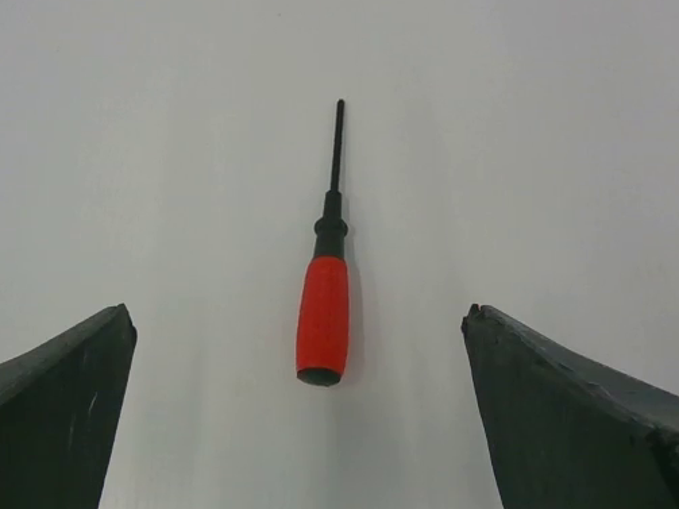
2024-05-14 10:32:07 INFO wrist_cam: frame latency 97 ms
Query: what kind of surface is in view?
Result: A plain, smooth, whitish-grey surface.
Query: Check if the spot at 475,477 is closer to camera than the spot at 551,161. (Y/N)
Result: Y
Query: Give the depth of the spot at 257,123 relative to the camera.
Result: roughly 33.1 cm
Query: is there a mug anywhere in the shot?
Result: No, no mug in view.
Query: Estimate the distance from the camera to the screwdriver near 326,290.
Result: roughly 26.2 cm
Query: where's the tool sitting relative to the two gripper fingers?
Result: It's lying on the surface, between the two gripper fingers in the view.
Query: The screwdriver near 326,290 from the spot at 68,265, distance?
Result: roughly 13.8 cm
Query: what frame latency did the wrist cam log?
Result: 97 ms
